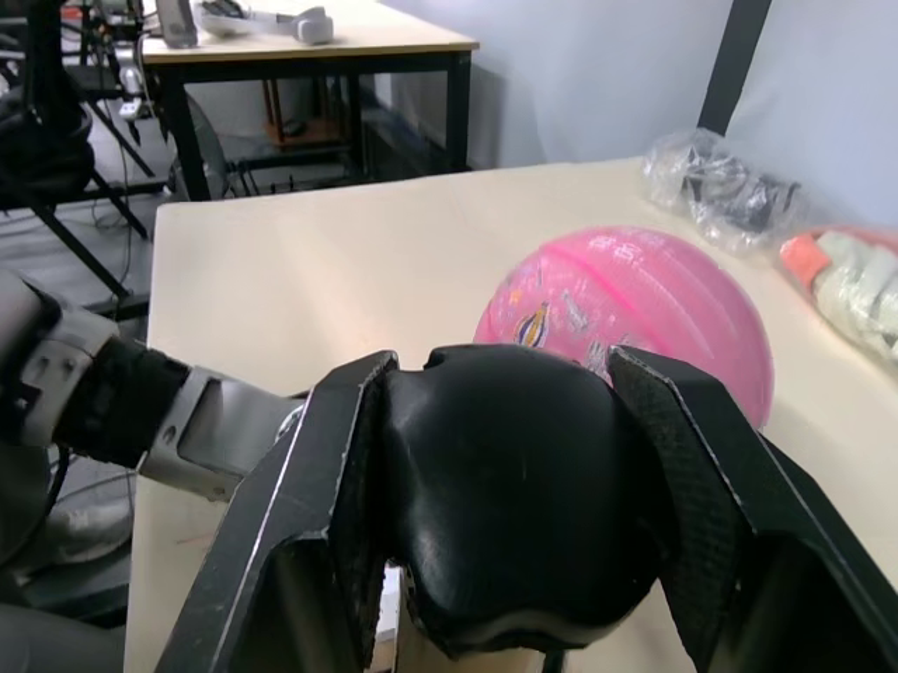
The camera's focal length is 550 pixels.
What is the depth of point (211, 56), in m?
1.255
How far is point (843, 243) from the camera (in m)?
0.540
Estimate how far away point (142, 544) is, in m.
0.324
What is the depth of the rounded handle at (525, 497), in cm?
7.3
